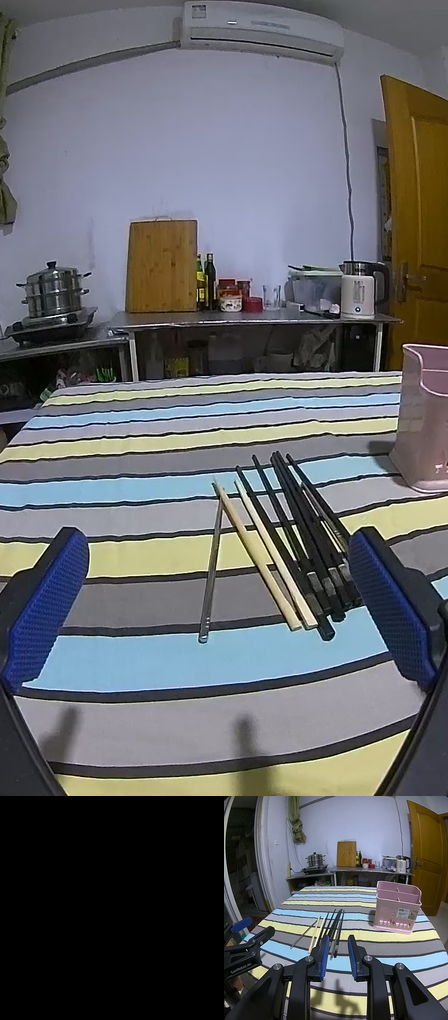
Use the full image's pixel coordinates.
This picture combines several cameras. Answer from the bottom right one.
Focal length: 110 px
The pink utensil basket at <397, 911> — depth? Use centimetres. 28 centimetres
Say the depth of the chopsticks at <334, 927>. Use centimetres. 36 centimetres
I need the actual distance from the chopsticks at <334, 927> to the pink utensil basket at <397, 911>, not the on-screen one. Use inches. 8 inches
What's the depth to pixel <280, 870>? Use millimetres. 1305 millimetres
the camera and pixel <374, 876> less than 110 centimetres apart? No
